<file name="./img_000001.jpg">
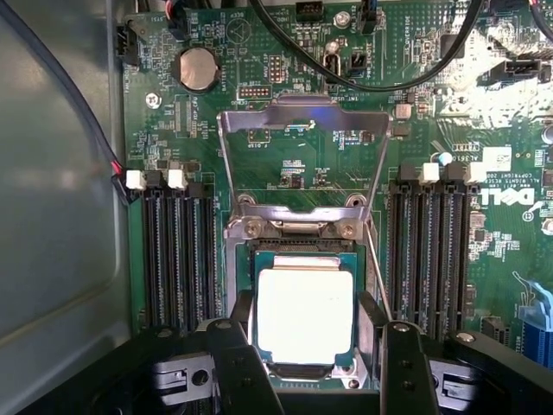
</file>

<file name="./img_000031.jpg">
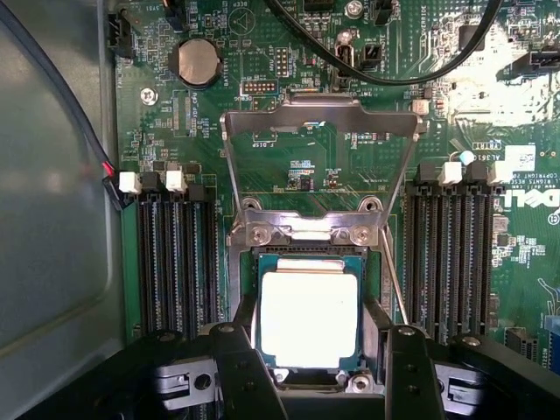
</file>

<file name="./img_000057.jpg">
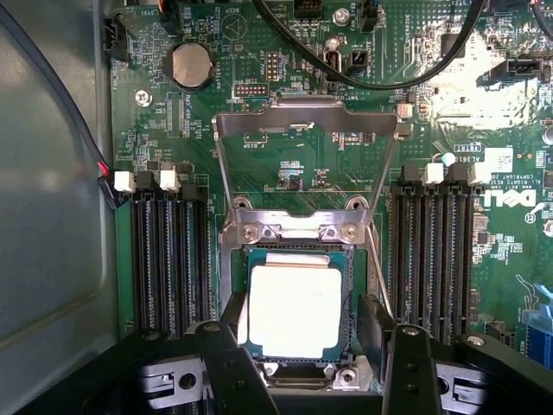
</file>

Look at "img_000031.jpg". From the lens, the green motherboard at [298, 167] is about 0.161 m away.
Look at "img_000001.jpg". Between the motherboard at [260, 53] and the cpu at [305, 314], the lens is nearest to the cpu.
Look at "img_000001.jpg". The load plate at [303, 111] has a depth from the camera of 0.117 m.
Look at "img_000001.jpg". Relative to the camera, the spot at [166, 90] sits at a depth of 0.174 m.
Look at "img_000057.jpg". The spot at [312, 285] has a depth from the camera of 0.159 m.
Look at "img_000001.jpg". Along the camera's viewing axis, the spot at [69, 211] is 0.139 m out.
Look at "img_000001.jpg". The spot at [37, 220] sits 0.122 m from the camera.
